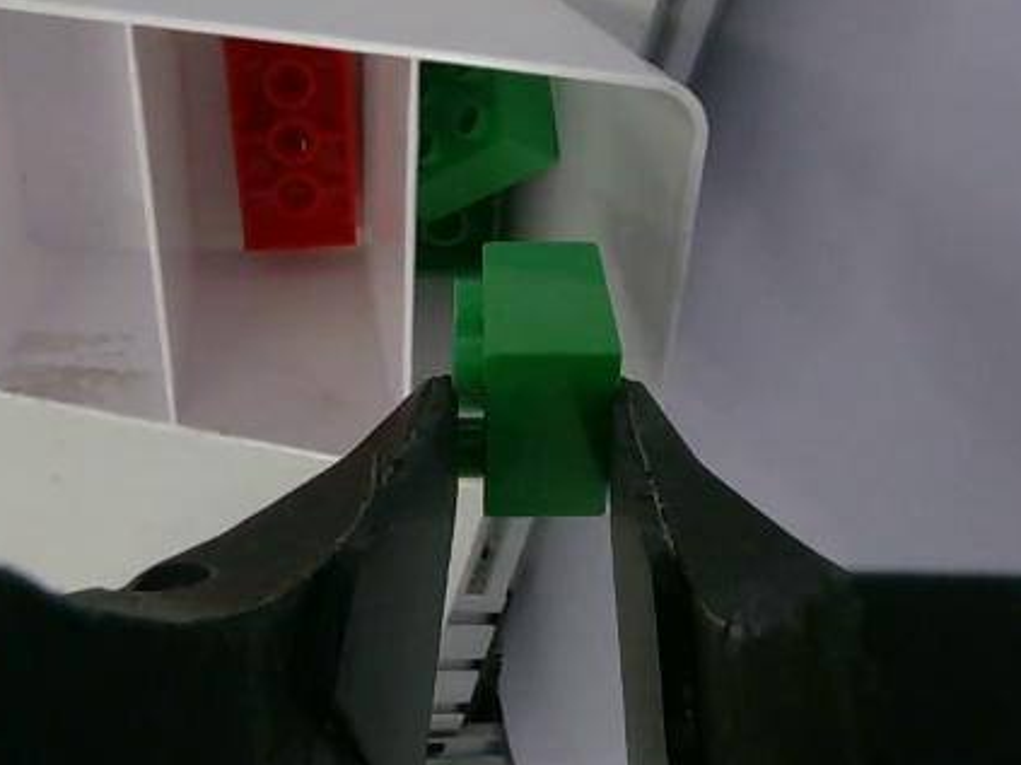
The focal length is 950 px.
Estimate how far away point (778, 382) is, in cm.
28.3
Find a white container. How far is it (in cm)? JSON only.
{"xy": [61, 78], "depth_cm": 25.6}
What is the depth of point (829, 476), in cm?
25.7
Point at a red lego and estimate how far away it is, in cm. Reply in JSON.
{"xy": [293, 92], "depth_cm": 25.5}
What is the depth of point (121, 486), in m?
0.324
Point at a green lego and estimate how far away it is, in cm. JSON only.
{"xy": [539, 351], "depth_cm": 13.4}
